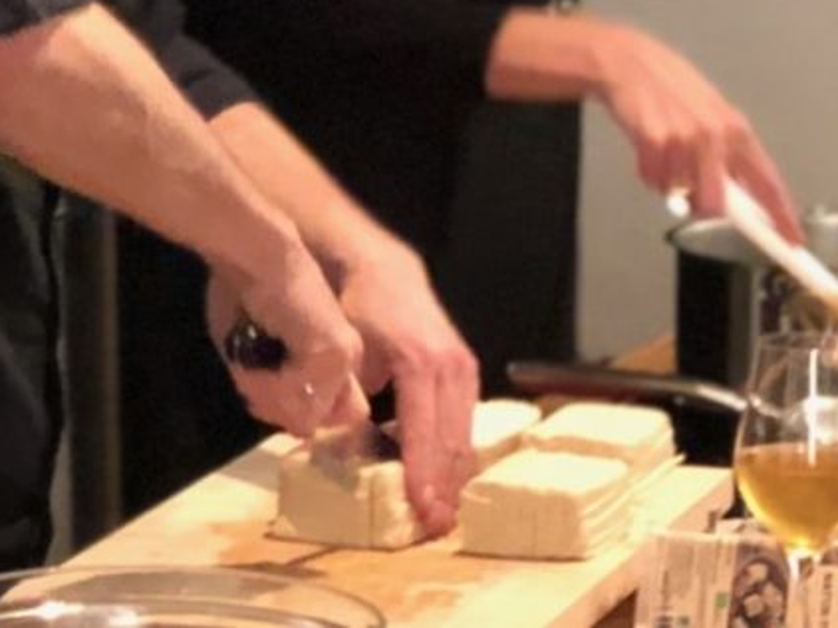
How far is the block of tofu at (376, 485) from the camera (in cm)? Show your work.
Opposite edges: (276, 485), (539, 420)
Real size: about 16.5 cm
Size in pixels = sqrt((539 - 276)^2 + (485 - 420)^2) = 271 px
Focal length: about 3330 px
Distance from the camera = focal length * real size / size in pixels = 3330 * 16.5 / 271 = 202.7 cm
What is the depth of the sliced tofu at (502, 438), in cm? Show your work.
Opposite edges: (479, 401), (479, 470)
Real size: about 4.4 cm
Size in pixels = 470 - 401 = 69 px
Distance from the camera = focal length * real size / size in pixels = 3330 * 4.4 / 69 = 212.3 cm
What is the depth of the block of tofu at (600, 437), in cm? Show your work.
Opposite edges: (541, 419), (678, 458)
Real size: about 9.1 cm
Size in pixels = sqrt((678 - 541)^2 + (458 - 419)^2) = 142 px
Distance from the camera = focal length * real size / size in pixels = 3330 * 9.1 / 142 = 213.4 cm
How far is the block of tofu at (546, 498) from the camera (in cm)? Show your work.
Opposite edges: (462, 500), (632, 510)
Real size: about 10.1 cm
Size in pixels = sqrt((632 - 462)^2 + (510 - 500)^2) = 170 px
Distance from the camera = focal length * real size / size in pixels = 3330 * 10.1 / 170 = 197.8 cm
